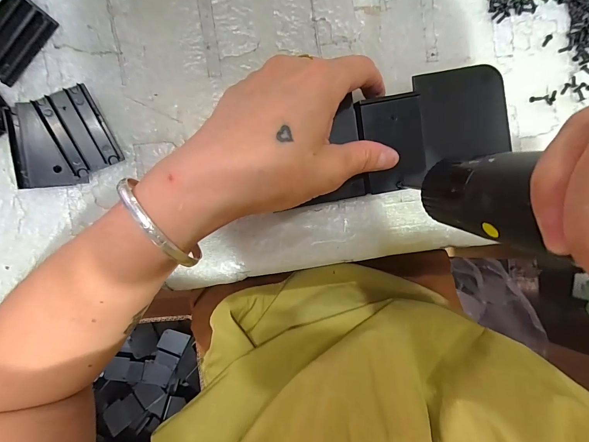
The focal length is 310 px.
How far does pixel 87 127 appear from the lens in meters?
0.201

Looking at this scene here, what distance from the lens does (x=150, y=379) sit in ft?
2.786

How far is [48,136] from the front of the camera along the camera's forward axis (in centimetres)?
19.6

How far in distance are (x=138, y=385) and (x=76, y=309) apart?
2.892 feet

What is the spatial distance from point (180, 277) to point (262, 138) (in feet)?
0.451

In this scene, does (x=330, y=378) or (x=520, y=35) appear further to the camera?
(x=520, y=35)

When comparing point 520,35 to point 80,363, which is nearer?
point 80,363

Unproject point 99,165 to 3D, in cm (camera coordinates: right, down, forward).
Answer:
(-13.7, -3.9, 20.8)

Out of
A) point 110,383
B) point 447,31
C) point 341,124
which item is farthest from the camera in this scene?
point 110,383

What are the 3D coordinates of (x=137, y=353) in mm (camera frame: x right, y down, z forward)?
(-438, 370, 840)

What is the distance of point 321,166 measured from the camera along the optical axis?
5.95 inches

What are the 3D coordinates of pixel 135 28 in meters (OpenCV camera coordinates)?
(-0.111, -0.134, 0.206)

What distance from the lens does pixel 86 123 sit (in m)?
0.201

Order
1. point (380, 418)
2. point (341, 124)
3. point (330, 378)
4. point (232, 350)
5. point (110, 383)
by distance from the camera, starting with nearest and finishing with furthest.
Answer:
point (380, 418) < point (330, 378) < point (341, 124) < point (232, 350) < point (110, 383)

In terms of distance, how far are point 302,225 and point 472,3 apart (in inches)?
7.81

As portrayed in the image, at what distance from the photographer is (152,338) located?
0.838m

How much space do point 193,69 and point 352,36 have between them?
115 mm

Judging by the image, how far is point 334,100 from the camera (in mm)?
154

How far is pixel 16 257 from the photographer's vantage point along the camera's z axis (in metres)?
0.213

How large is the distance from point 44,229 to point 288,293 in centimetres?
21.2

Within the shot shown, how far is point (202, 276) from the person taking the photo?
0.748ft

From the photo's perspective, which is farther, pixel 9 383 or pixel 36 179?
pixel 36 179

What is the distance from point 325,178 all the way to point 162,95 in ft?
0.458
